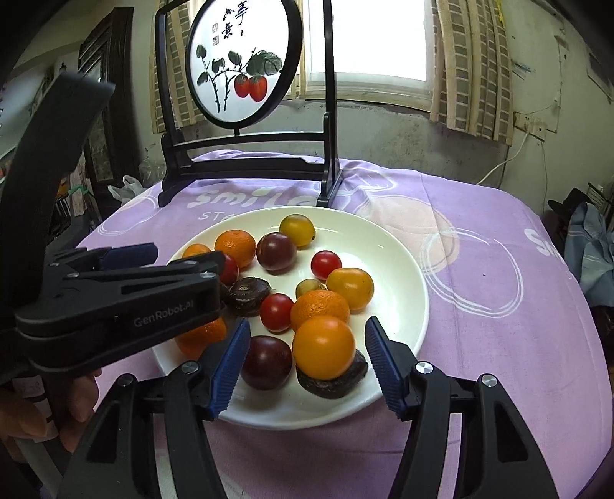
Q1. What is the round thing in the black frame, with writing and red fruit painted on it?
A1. A decorative painted panel

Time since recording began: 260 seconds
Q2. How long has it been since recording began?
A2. It has been 260 seconds since recording began.

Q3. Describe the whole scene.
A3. A plate of orange, yellow, red and dark fruit sits on a table with a purple cover, and a black gripper reaches in from the front and left. Behind the plate stands a round painted panel in a dark frame. At the back are a bright window with patterned curtains and a worn, pale wall.

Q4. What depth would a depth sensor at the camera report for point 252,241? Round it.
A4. 10in

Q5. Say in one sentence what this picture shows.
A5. A black gripper with two fingers is held near a white plate of assorted round fruit on a table covered with a purple cloth.

